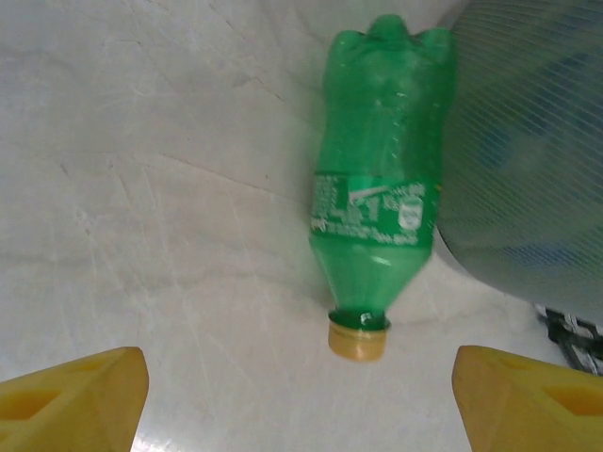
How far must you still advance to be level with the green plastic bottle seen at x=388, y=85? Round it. ~10 cm
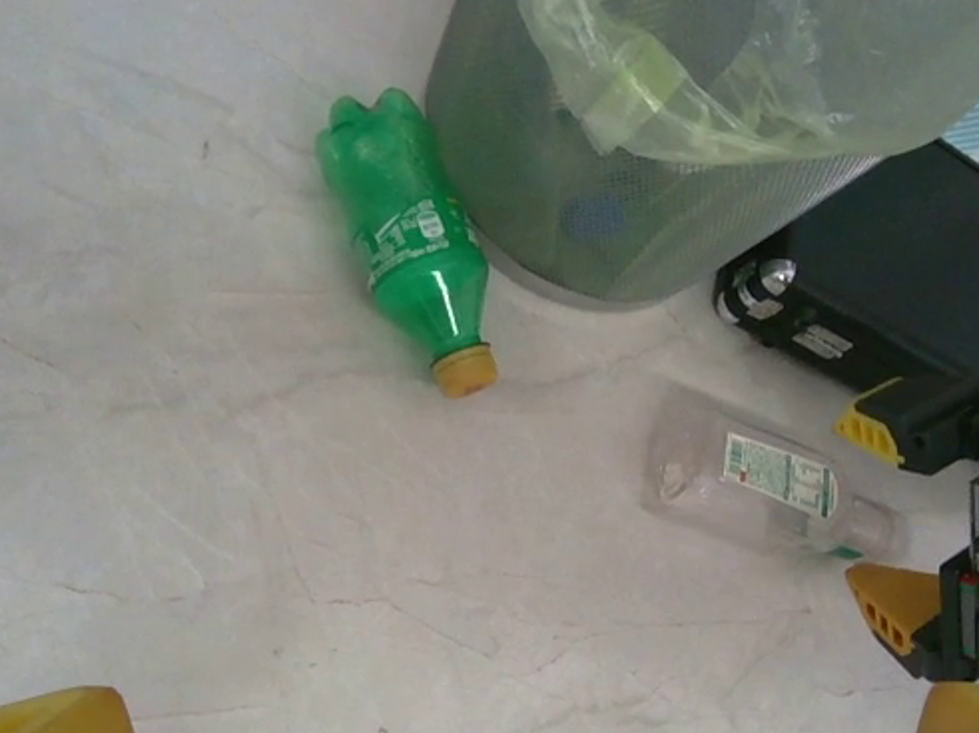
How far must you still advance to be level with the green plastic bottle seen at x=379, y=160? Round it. ~34 cm
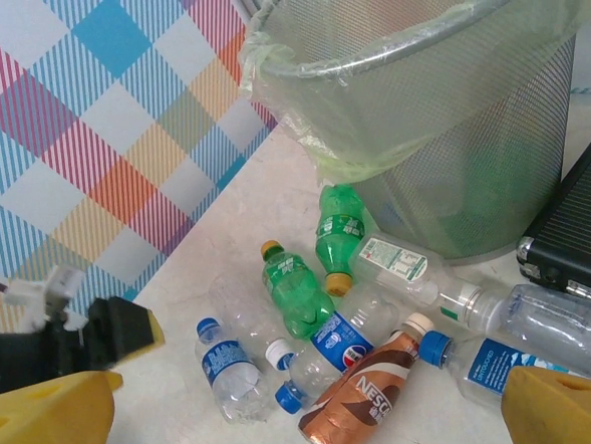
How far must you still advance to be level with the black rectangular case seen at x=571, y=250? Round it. ~23 cm
